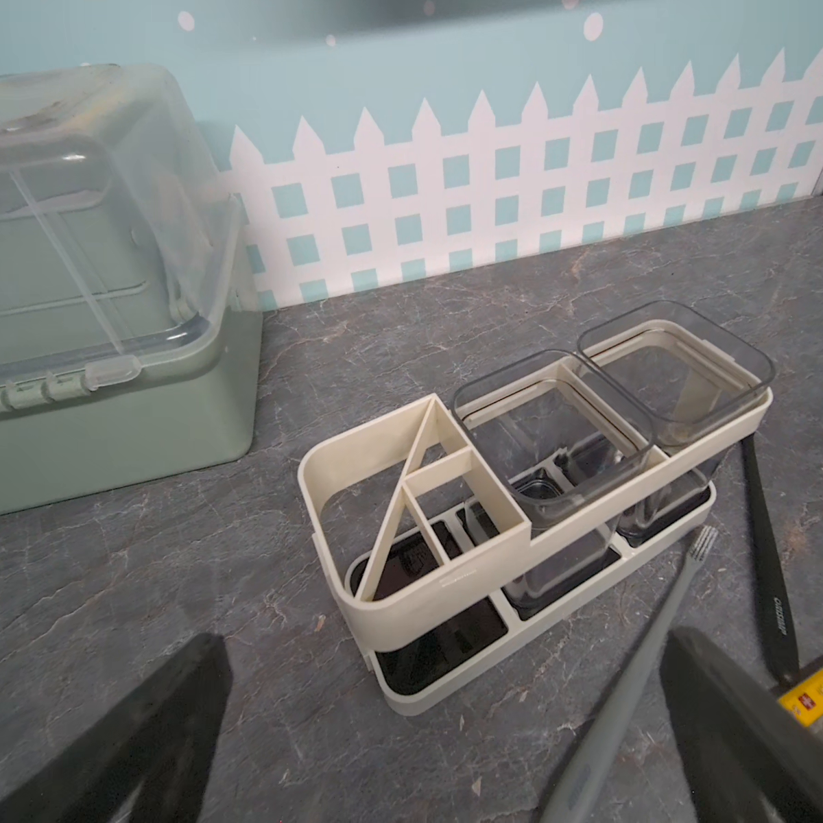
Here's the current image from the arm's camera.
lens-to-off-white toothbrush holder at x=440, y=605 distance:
168 mm
